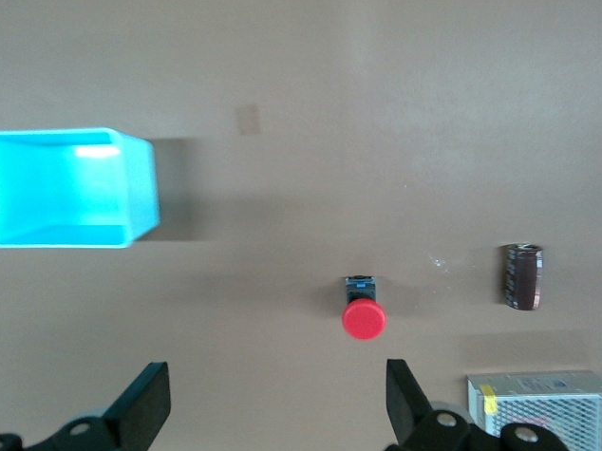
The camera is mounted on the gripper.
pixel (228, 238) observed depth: 0.402 m.
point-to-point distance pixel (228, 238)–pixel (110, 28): 0.245 m.
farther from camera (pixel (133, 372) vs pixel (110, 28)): Pixel (133, 372).
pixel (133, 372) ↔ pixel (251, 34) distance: 0.409 m.
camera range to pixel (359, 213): 0.381 m.
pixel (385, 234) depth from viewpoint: 0.383 m.
